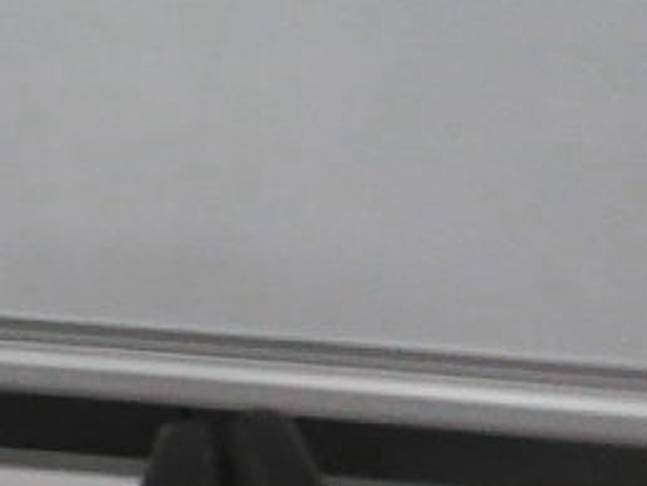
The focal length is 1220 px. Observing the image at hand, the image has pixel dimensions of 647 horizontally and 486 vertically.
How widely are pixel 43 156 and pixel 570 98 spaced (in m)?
0.105

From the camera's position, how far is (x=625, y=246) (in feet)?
0.819

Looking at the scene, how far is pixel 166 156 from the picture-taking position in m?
0.246

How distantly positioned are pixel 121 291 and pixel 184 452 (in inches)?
6.49

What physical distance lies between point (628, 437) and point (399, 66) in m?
0.098

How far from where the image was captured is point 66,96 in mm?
241

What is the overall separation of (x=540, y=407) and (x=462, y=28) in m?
0.087

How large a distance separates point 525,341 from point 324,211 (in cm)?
5.2

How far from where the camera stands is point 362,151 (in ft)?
0.796

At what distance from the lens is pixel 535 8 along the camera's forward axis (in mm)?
225

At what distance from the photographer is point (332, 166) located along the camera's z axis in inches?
9.64

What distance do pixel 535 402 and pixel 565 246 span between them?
1.47 inches

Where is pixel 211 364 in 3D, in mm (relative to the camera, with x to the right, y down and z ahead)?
(-25, 27, 272)

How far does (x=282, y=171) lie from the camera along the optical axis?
24.6cm

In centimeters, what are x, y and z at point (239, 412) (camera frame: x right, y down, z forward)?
(-1.9, 3.8, 27.8)

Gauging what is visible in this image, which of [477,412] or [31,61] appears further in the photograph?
[477,412]

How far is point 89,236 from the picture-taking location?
0.258m

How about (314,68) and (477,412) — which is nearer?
(314,68)

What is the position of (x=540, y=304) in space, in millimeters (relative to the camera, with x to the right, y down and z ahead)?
(44, 12, 258)

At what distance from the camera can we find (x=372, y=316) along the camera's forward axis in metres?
0.264

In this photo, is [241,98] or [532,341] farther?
[532,341]
